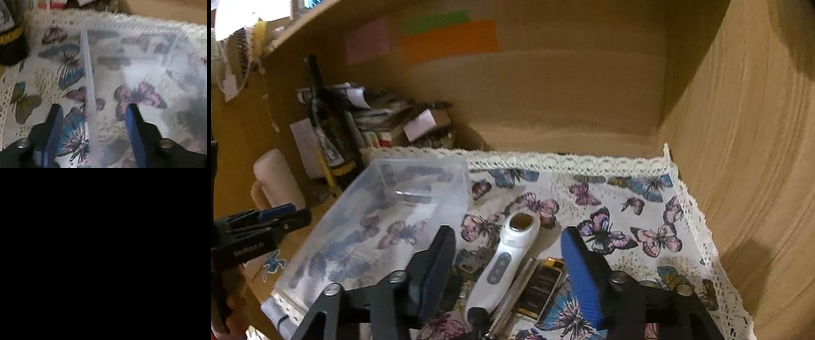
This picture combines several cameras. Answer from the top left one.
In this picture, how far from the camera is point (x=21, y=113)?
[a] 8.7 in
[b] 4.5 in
a
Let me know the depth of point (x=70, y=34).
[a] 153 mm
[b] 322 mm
b
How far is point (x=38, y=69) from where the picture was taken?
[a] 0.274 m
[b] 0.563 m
a
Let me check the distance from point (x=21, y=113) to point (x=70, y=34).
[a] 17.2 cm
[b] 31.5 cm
a
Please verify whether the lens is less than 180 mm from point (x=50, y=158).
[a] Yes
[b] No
a
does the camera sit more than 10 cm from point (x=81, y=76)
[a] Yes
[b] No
a
